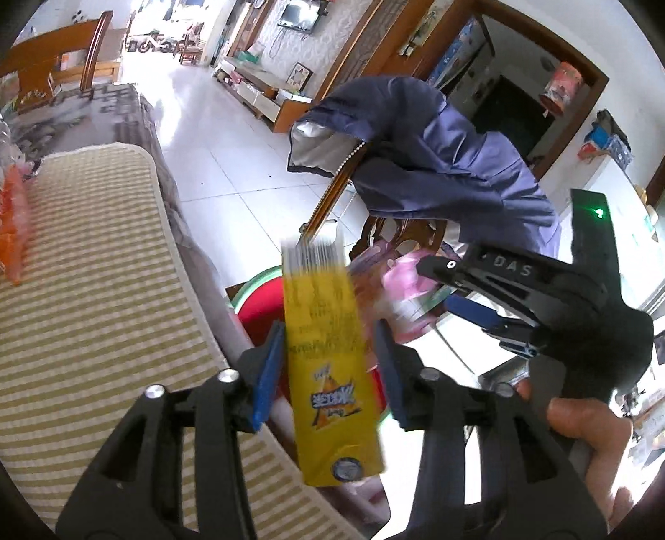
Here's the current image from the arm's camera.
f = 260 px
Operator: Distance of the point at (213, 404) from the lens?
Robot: 2.5 in or so.
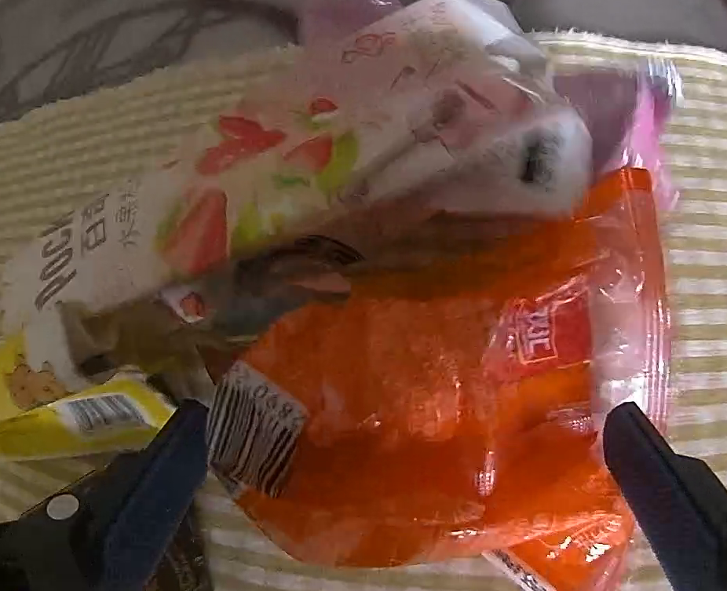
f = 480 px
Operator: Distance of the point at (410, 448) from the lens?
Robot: 3.3 in or so.
